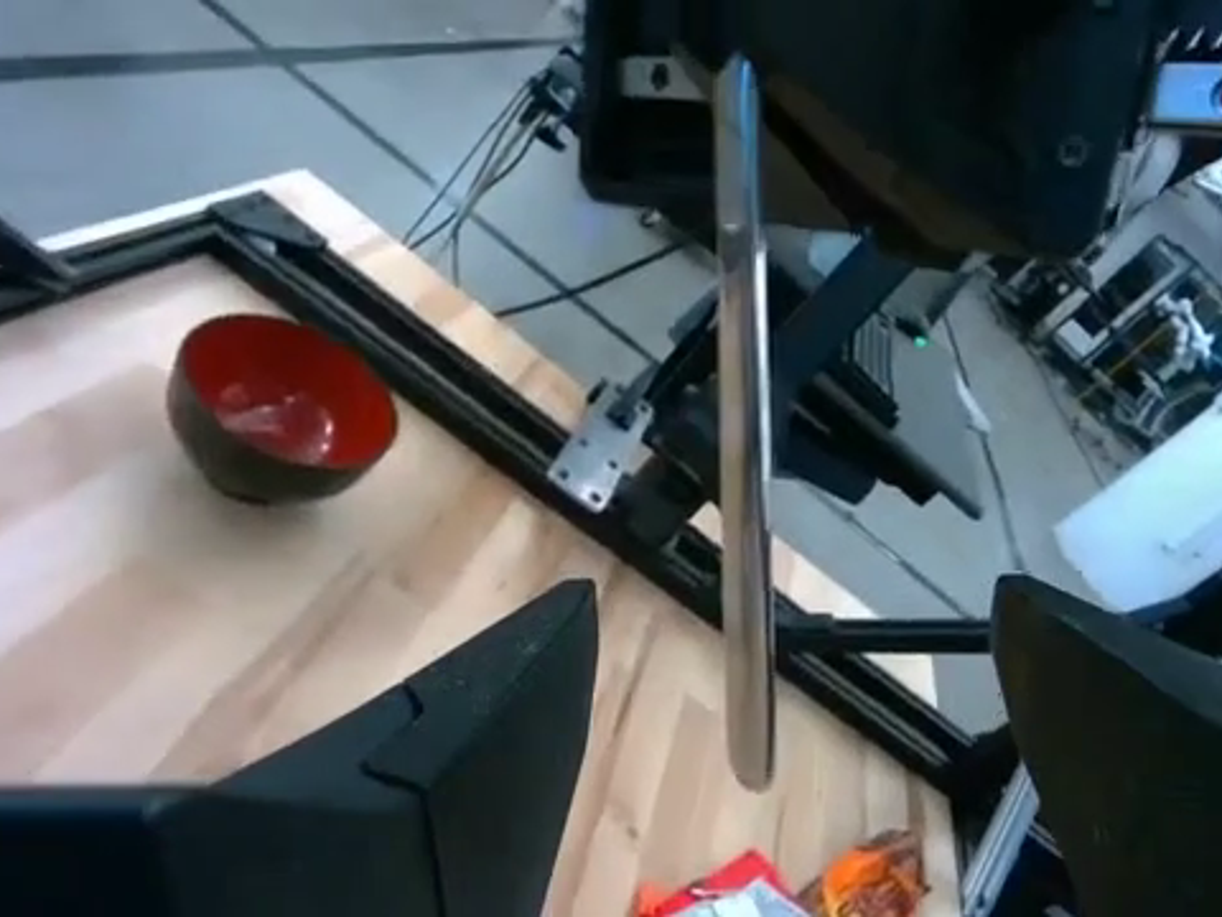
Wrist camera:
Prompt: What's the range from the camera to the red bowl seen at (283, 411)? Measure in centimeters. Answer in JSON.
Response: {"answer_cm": 47.9}

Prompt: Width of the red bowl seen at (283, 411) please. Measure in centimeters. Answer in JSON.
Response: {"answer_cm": 11.4}

